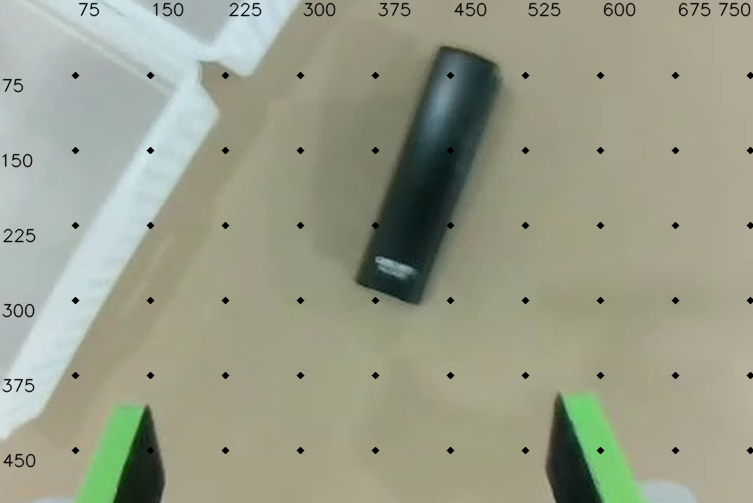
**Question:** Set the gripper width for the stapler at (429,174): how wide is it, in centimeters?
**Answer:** around 3.0 cm

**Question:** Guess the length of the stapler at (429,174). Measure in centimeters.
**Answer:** around 11.0 cm

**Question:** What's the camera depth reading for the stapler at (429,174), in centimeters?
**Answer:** around 30.5 cm

